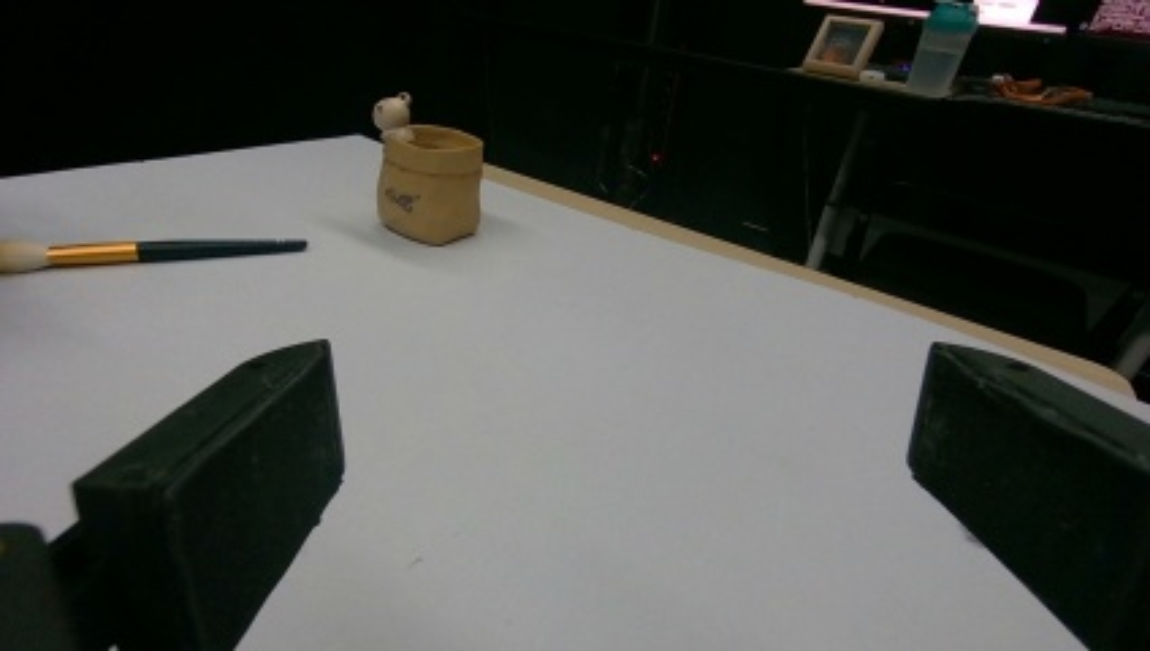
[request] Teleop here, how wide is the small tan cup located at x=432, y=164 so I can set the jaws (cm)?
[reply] roughly 7.9 cm
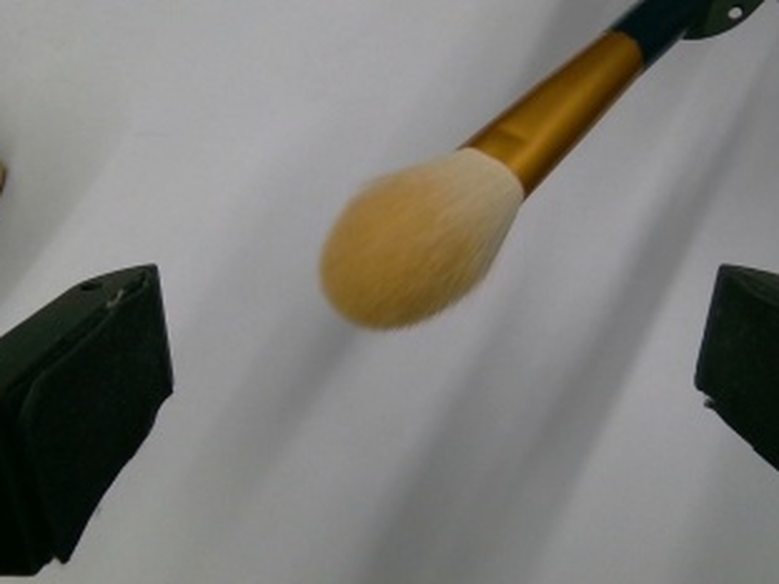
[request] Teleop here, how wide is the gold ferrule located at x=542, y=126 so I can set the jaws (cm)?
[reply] roughly 1.3 cm
